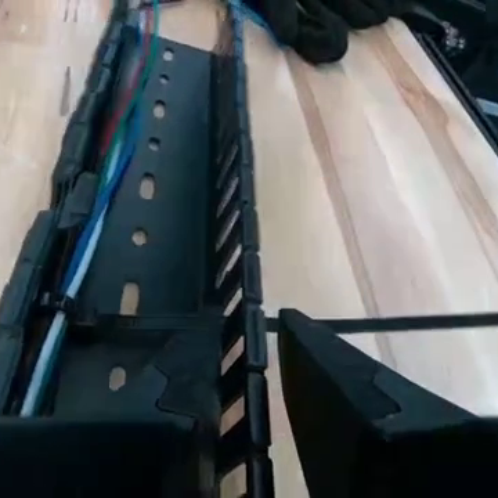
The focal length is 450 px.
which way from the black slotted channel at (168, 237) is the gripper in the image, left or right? Right
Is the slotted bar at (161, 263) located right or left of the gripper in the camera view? Left
